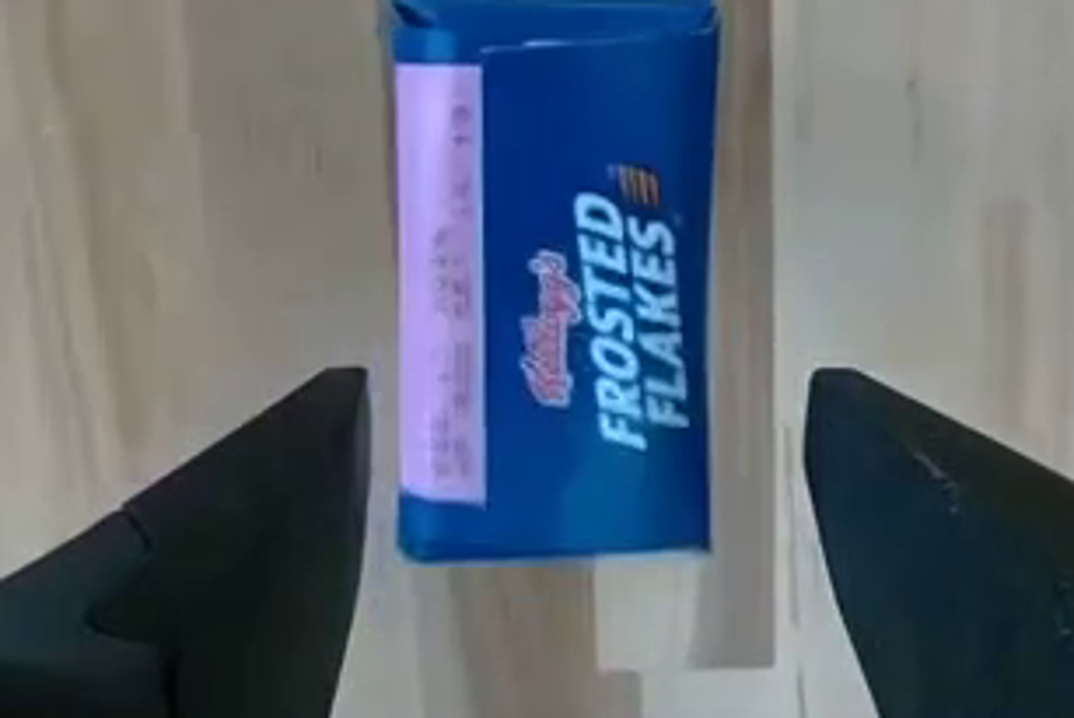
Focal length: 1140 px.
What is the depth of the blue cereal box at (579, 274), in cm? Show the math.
Physical size ≈ 3.7 cm
Opposite edges: (400, 274), (708, 274)
Size in pixels = 708 - 400 = 308 px
Depth = focal length · physical size / size in pixels = 1140 · 3.7 / 308 = 13.7 cm
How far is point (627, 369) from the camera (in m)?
0.138
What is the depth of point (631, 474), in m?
0.141
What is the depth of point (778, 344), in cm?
26.7
